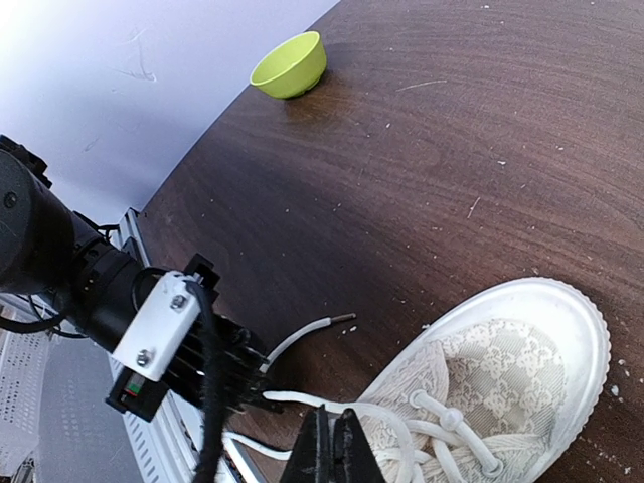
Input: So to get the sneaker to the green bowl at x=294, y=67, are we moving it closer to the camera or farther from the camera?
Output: farther
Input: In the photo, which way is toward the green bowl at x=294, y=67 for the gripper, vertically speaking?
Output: up
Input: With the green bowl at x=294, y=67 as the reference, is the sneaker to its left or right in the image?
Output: right
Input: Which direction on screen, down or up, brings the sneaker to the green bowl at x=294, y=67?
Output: up
